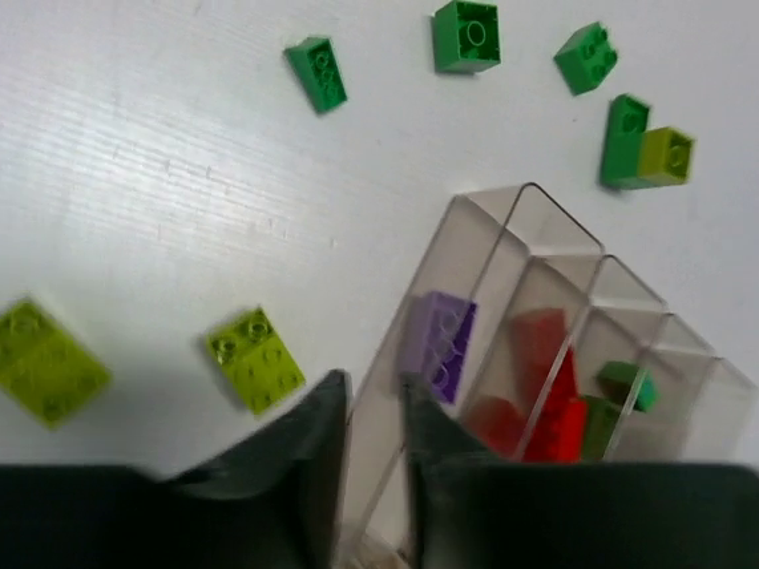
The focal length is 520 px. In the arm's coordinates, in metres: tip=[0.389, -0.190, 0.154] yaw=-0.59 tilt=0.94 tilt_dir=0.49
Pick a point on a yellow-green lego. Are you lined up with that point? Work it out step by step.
Yellow-green lego: pixel (253, 358)
Where the gripper would land if lowered vertically: (245, 339)
Offset right in the picture ≈ 0.003 m
Offset up in the picture ≈ -0.010 m
Picture right, in the arm's axes = (cos(yaw), sin(yaw)) = (cos(-0.59), sin(-0.59)) = (0.831, -0.556)
Picture up, in the arm's axes = (-sin(yaw), cos(yaw)) = (0.556, 0.831)
Move = offset right × picture right + offset up × picture up = 0.003 × (0.831, -0.556) + (-0.010) × (0.556, 0.831) = (-0.003, -0.010) m
Goal = tip + move = (0.389, -0.190) + (-0.003, -0.010) = (0.386, -0.200) m
Distance to move = √((-0.003)² + (-0.010)²) = 0.010 m
Lined up (within 0.02 m)? 0.010 < 0.02, so yes
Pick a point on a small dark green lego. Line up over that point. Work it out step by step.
Small dark green lego: pixel (465, 33)
Where the gripper would land if lowered vertically: (245, 339)
Offset right in the picture ≈ 0.124 m
Offset up in the picture ≈ 0.167 m
Picture right, in the arm's axes = (cos(yaw), sin(yaw)) = (cos(-0.59), sin(-0.59)) = (0.831, -0.556)
Picture up, in the arm's axes = (-sin(yaw), cos(yaw)) = (0.556, 0.831)
Move = offset right × picture right + offset up × picture up = 0.124 × (0.831, -0.556) + 0.167 × (0.556, 0.831) = (0.196, 0.070) m
Goal = tip + move = (0.389, -0.190) + (0.196, 0.070) = (0.585, -0.120) m
Distance to move = √(0.196² + 0.070²) = 0.208 m
Lined up before moving (within 0.02 m)? 0.208 ≥ 0.02, so no
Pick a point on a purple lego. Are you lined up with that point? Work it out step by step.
Purple lego: pixel (431, 355)
Where the gripper would land if lowered vertically: (245, 339)
Offset right in the picture ≈ 0.104 m
Offset up in the picture ≈ -0.016 m
Picture right, in the arm's axes = (cos(yaw), sin(yaw)) = (cos(-0.59), sin(-0.59)) = (0.831, -0.556)
Picture up, in the arm's axes = (-sin(yaw), cos(yaw)) = (0.556, 0.831)
Move = offset right × picture right + offset up × picture up = 0.104 × (0.831, -0.556) + (-0.016) × (0.556, 0.831) = (0.078, -0.071) m
Goal = tip + move = (0.389, -0.190) + (0.078, -0.071) = (0.467, -0.261) m
Distance to move = √(0.078² + (-0.071)²) = 0.105 m
Lined up (within 0.02 m)? 0.105 ≥ 0.02, so no
